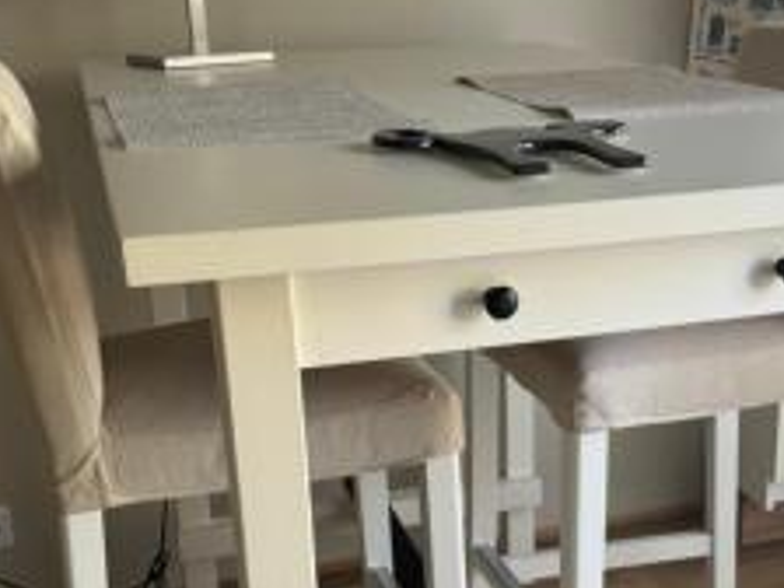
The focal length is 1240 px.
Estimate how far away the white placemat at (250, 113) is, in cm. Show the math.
Endpoints: (104, 117), (397, 113)
Actual size ≈ 30.6 cm
Size in pixels = √((397 − 104)² + (117 − 113)²) = 293 px
Distance from the camera = focal length × actual size ÷ size in pixels = 1240 × 30.6 ÷ 293 = 129.5 cm
